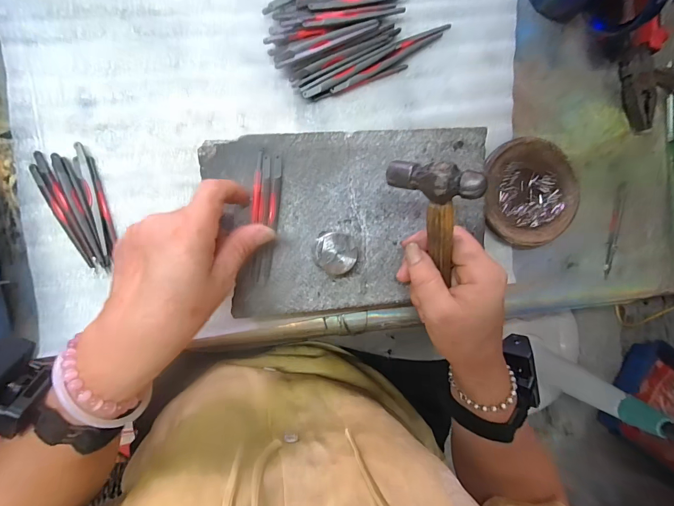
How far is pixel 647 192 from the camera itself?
40.9 centimetres

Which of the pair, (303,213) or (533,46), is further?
(533,46)

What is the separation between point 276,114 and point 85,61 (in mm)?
174

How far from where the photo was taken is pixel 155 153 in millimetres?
331

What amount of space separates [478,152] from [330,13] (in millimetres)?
190

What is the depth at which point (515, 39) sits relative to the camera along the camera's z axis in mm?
380

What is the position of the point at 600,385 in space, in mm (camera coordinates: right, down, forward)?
(525, 263, 705)

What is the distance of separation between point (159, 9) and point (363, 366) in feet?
1.432

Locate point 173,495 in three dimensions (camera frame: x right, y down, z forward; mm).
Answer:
(-98, 146, 212)

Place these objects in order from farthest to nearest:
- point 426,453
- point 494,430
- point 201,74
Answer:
point 201,74
point 494,430
point 426,453

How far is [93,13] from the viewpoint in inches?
12.47

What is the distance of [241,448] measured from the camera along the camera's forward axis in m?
0.257

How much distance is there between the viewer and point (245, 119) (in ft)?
1.123

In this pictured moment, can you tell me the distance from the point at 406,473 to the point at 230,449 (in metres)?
0.125

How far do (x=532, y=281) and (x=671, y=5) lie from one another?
0.376m

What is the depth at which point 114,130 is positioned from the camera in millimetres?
325

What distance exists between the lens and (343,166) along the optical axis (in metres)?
0.301

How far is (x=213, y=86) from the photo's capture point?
1.107ft

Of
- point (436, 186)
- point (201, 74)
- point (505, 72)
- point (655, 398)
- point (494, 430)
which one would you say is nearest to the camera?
point (436, 186)

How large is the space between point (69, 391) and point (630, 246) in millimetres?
539

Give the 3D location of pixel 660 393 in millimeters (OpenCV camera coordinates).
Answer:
(951, 413, 1038)

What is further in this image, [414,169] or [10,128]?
[10,128]

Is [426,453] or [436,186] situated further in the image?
[426,453]
